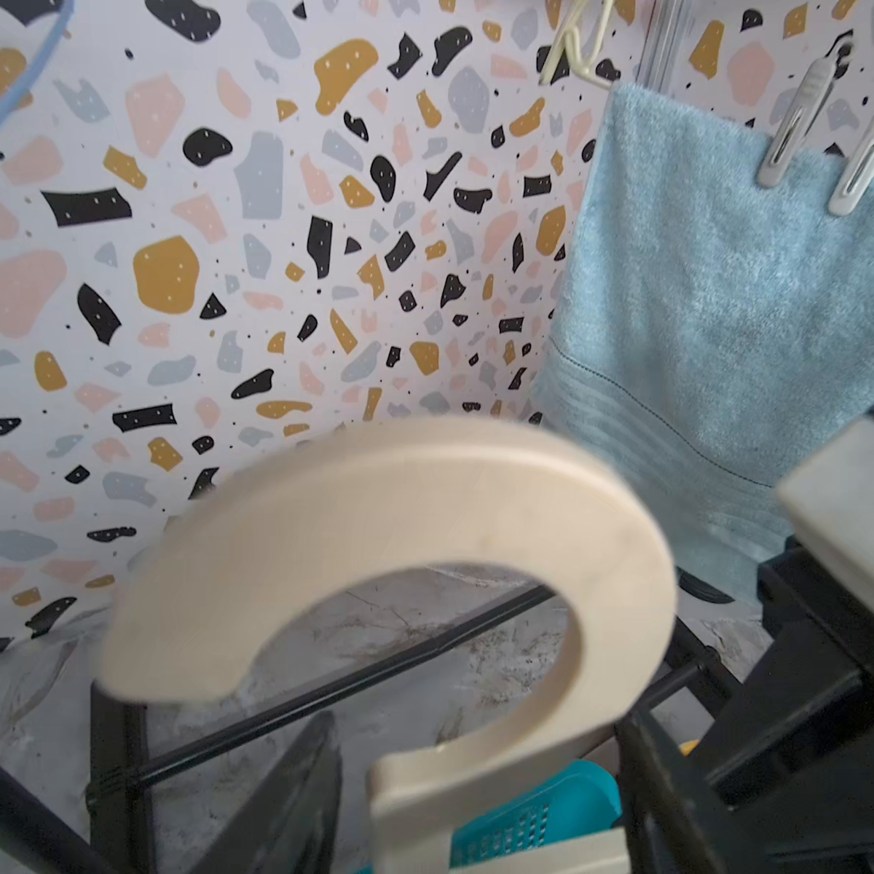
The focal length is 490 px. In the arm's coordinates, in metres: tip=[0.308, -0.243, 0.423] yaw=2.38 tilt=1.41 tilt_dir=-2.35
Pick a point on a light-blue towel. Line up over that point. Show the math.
Light-blue towel: at (745, 314)
Spot straight below the gripper: (473, 750)
Error right in the picture ≈ 0.181 m
Error up in the picture ≈ 0.268 m
Picture right, in the arm's axes = (cos(yaw), sin(yaw)) = (cos(2.38), sin(2.38)) = (-0.724, 0.690)
Picture up, in the arm's axes = (-sin(yaw), cos(yaw)) = (-0.690, -0.724)
Move = error right * picture right + error up * picture up = 0.181 * (-0.724, 0.690) + 0.268 * (-0.690, -0.724) = (-0.316, -0.069) m
New position = tip + move = (0.308, -0.243) + (-0.316, -0.069) = (-0.008, -0.312) m
Length of the move = sqrt((-0.316)^2 + (-0.069)^2) = 0.323 m
Already lined up (within 0.02 m)? 0.323 >= 0.02, so no
